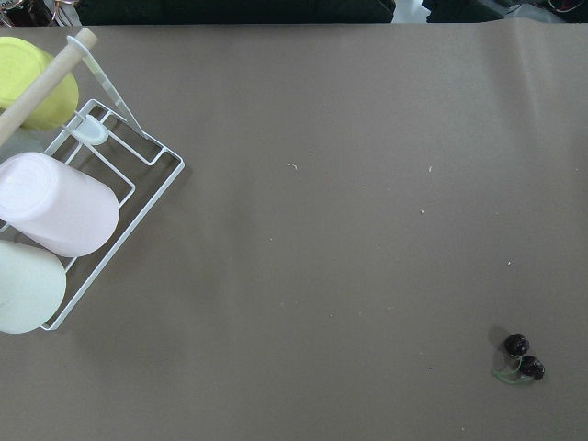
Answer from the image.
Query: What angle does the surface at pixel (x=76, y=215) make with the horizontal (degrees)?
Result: 75 deg
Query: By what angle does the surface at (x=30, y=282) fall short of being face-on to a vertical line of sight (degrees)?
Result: 73 deg
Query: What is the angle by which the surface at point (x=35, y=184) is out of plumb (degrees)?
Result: 80 deg
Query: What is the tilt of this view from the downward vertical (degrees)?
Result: 14 deg
